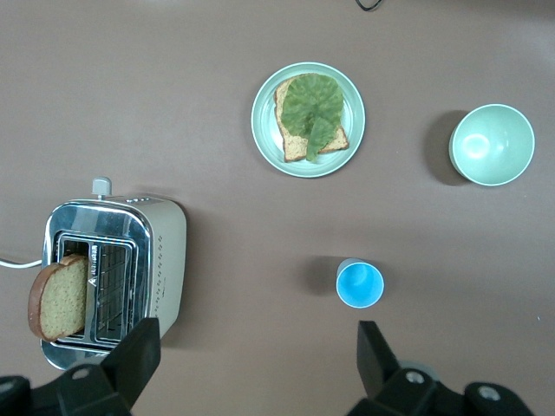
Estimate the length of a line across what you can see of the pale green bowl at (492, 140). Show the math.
True span ≈ 13.1 cm
Edges: (465, 117), (521, 173)
Span in the image = sqrt((521 - 465)^2 + (173 - 117)^2) = 79 px
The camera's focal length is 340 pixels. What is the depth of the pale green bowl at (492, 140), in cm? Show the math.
Distance from the camera = focal length * true span / span in the image = 340 * 13.1 / 79 = 56.4 cm
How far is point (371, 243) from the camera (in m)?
0.630
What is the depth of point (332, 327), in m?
0.646
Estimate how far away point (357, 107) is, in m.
0.591
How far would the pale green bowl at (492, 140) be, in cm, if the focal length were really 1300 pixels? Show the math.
Distance from the camera = focal length * true span / span in the image = 1300 * 13.1 / 79 = 215.6 cm
